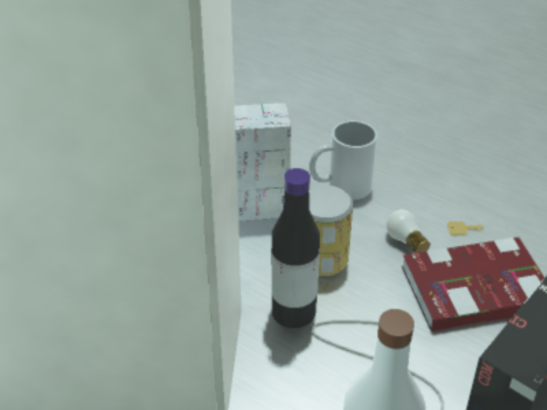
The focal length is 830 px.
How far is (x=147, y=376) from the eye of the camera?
90.8 cm

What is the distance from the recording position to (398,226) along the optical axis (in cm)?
117.4

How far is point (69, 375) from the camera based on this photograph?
914 millimetres

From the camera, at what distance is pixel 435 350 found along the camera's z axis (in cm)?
105.3

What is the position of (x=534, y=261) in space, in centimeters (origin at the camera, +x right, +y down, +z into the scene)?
(36.2, 7.9, 113.9)

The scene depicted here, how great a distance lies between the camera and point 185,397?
928mm

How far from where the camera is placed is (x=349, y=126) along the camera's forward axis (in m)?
1.257

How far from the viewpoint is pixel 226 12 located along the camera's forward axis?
2.534 ft

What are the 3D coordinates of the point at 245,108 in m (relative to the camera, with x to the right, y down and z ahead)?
(-0.039, -0.135, 1.160)

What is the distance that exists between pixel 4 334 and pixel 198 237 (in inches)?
10.13

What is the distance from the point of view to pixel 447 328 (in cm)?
107.9

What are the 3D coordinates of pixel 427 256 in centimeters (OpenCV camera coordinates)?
(21.4, 7.1, 114.7)

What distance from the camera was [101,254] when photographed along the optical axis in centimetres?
78.8
